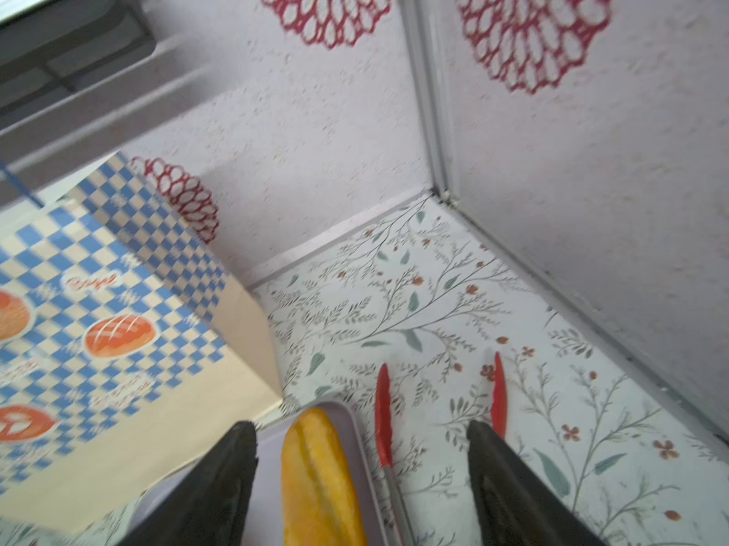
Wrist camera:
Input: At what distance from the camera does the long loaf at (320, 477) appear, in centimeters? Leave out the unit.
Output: 26.3
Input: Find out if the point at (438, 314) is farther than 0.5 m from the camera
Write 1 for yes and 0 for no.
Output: 0
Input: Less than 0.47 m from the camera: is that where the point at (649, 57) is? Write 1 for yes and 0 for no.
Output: 1
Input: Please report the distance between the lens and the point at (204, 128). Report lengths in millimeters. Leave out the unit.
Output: 425
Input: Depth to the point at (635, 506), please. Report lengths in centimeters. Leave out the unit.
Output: 22.9
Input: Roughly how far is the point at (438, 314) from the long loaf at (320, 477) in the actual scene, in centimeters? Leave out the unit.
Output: 21.3
